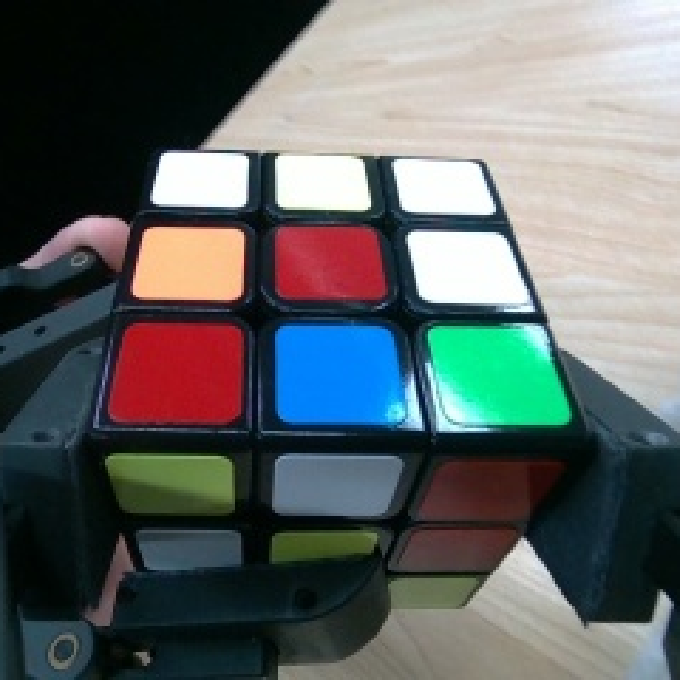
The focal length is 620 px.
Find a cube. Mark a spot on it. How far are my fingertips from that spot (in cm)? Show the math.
Where the fingertips would meet: pixel (310, 375), depth ≈ 11.2 cm
Cube: pixel (330, 267), depth ≈ 8.3 cm
Forward = object depth - fingertip depth = 8.3 - 11.2 = -2.9 cm
Right of the fingertips ≈ 0.0 cm
Down from the fingertips ≈ -1.6 cm
Straight-line distance = √(forward² + right² + down²) = √((-2.9)² + 0.0² + (-1.6)²) = 3.3 cm
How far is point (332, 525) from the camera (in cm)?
8.1
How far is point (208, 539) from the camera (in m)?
0.083
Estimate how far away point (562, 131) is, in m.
0.268
